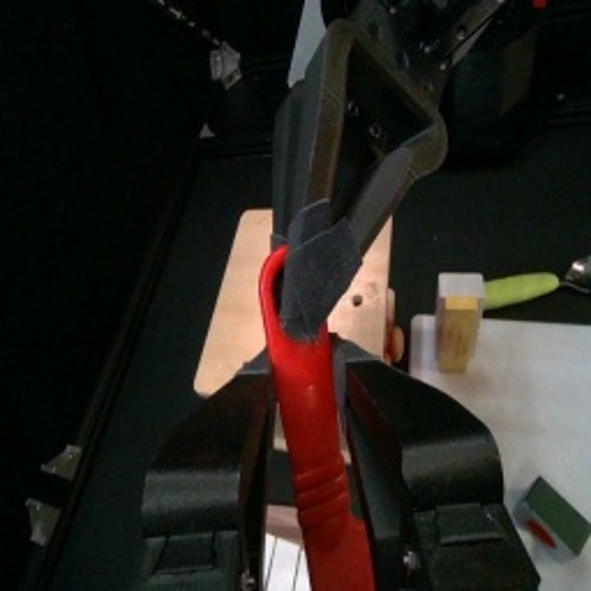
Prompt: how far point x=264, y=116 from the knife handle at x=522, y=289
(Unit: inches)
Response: 17.2 in

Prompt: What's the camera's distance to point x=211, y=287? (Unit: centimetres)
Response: 48.5 cm

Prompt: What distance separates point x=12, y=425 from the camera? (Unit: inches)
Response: 14.3 in

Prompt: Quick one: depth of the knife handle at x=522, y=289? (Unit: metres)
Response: 0.359 m

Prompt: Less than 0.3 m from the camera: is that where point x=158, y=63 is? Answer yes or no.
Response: no

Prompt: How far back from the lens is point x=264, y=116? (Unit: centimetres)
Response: 60.8 cm

